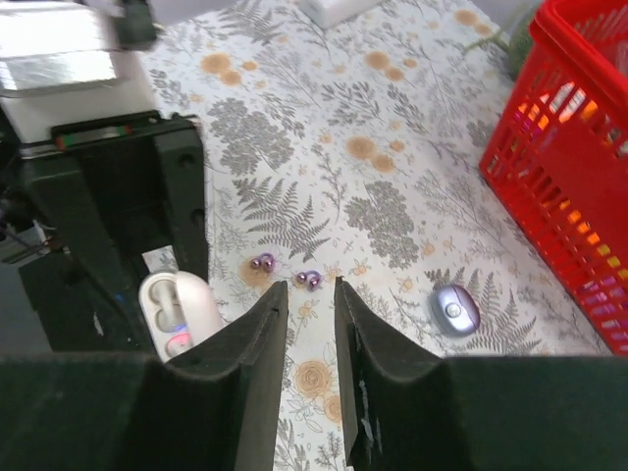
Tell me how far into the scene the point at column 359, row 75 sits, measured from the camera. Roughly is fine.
Around 25 inches.
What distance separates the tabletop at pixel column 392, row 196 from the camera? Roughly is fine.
Roughly 21 inches.
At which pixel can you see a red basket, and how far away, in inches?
column 559, row 147, 16 inches
